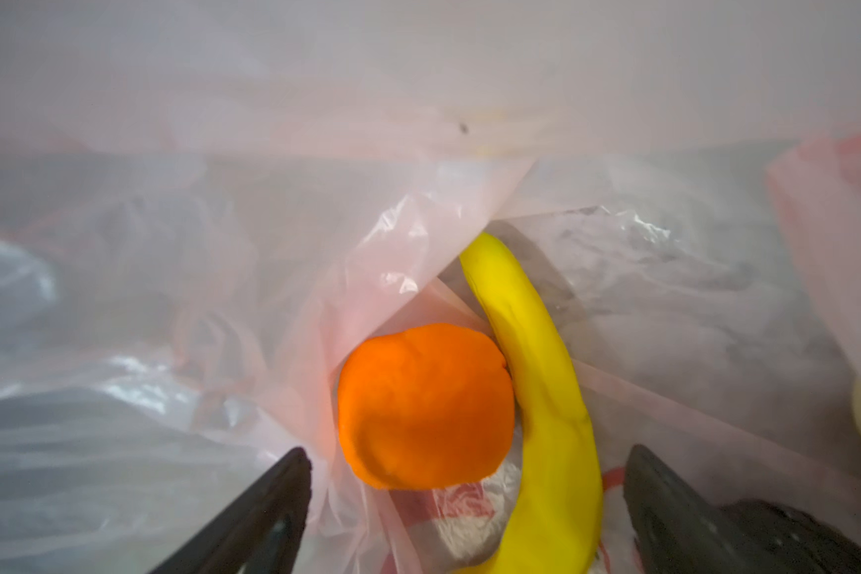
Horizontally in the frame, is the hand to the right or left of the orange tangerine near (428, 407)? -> right
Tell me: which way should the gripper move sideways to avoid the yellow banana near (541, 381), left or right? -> left
